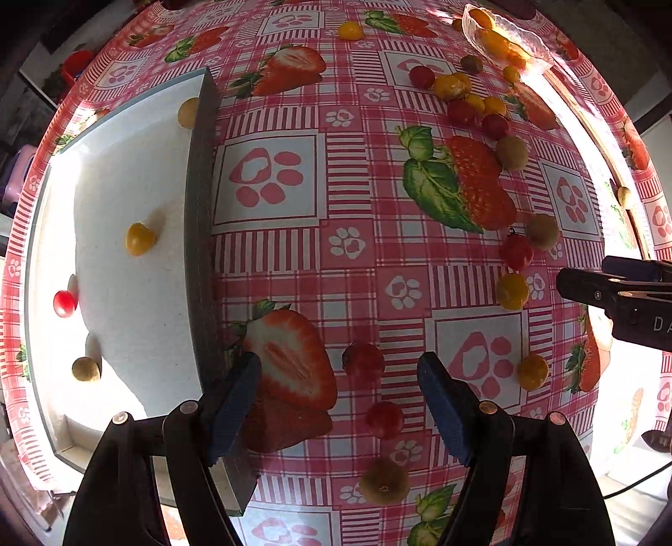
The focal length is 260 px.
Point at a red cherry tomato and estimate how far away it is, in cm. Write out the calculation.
Location: (363, 360)
Endpoints: (349, 376), (379, 349)
Size in pixels = √((379 − 349)² + (376 − 349)²) = 40 px
Physical size ≈ 1.9 cm
Depth = focal length × physical size / size in pixels = 260 × 1.9 / 40 = 12.3 cm
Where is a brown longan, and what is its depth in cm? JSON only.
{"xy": [384, 482], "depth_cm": 10.3}
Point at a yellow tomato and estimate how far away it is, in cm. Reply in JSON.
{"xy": [140, 238], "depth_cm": 12.0}
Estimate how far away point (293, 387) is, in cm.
13.0
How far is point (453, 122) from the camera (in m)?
0.154
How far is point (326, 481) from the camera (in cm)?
12.1
